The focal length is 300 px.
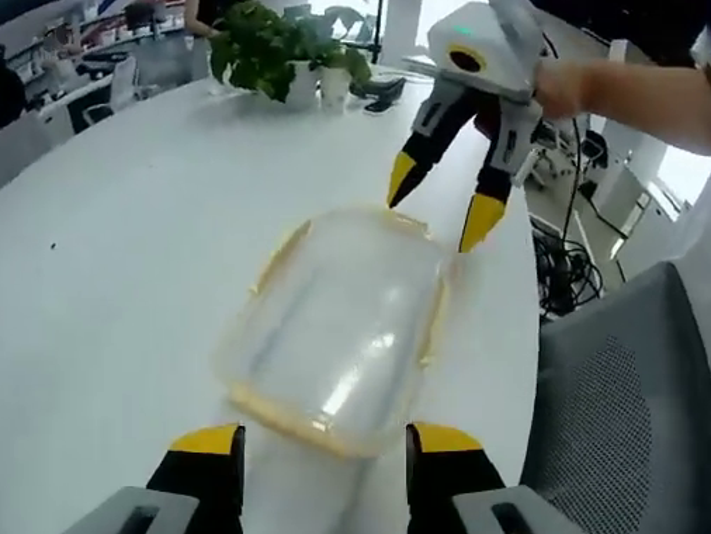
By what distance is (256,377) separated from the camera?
204 mm

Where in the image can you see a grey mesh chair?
(628,425)

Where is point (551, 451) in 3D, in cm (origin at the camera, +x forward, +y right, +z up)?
(18.8, 18.3, -16.3)

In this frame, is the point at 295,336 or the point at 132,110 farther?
the point at 132,110

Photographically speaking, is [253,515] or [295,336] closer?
[253,515]

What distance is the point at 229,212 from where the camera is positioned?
0.332 meters

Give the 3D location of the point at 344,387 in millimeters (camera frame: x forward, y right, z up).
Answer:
(211, -7, -90)

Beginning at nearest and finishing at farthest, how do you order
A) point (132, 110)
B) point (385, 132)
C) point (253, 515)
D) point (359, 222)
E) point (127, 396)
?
point (253, 515) < point (127, 396) < point (359, 222) < point (385, 132) < point (132, 110)

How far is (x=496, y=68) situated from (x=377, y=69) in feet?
4.473

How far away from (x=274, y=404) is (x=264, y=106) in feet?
2.285

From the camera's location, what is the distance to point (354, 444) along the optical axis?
181mm

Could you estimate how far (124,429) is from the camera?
14.7cm

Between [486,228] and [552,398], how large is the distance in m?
0.185

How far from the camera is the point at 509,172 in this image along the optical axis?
0.620 feet

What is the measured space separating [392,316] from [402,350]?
34 millimetres

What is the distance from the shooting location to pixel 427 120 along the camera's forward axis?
0.227 meters

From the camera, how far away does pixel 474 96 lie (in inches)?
8.19

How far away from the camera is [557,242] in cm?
58.4
